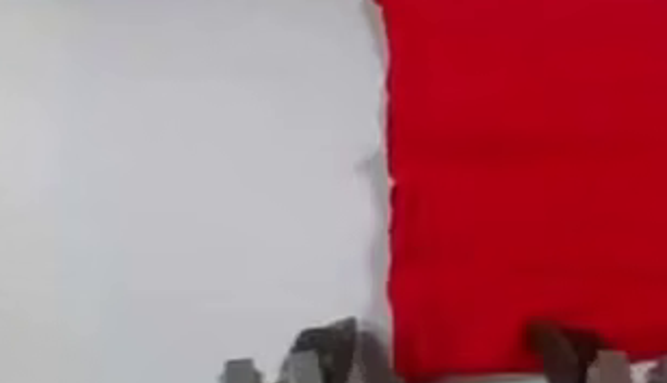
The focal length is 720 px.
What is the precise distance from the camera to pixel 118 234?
304 mm

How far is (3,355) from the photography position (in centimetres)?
25.0

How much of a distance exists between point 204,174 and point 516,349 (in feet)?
0.571

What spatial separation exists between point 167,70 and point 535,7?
9.97 inches

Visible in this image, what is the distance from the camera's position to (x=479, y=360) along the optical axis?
0.223m

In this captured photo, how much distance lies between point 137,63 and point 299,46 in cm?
10.2

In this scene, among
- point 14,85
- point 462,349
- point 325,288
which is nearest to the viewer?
point 462,349

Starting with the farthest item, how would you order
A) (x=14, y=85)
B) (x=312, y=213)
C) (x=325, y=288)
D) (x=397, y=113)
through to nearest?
1. (x=14, y=85)
2. (x=397, y=113)
3. (x=312, y=213)
4. (x=325, y=288)

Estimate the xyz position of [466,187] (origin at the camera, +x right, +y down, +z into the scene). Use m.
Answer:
(0.058, -0.002, 0.305)

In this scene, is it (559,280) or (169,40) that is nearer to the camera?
(559,280)

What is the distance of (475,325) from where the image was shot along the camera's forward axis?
9.24 inches

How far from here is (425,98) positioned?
0.377 meters

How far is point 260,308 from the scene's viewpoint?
10.28 inches

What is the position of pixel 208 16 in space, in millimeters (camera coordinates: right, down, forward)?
(-89, -127, 524)

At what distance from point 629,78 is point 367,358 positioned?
24.8cm

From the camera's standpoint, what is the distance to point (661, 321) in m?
0.231

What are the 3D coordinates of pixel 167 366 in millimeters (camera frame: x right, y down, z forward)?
(-53, 57, 240)

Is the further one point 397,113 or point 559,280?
point 397,113

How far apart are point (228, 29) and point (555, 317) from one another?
34.1 centimetres

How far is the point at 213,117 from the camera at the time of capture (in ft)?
1.275

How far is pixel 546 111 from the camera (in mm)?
360

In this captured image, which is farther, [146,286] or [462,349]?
[146,286]

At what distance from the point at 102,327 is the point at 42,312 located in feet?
0.085
